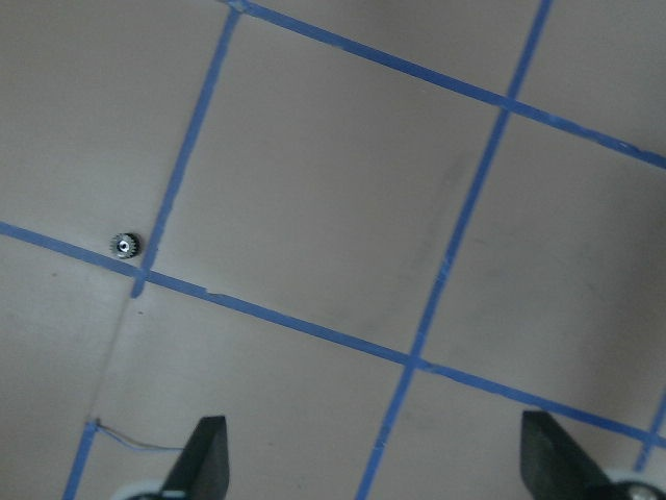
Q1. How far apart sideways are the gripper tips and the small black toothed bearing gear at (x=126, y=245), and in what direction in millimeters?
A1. left by 189

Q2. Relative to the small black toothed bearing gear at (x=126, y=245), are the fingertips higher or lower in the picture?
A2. lower

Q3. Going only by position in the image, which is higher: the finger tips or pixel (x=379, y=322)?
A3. pixel (x=379, y=322)

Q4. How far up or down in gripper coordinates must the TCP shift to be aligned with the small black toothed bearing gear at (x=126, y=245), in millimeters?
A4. up by 34

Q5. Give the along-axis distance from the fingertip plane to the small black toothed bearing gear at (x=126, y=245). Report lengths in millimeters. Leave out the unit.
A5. 254

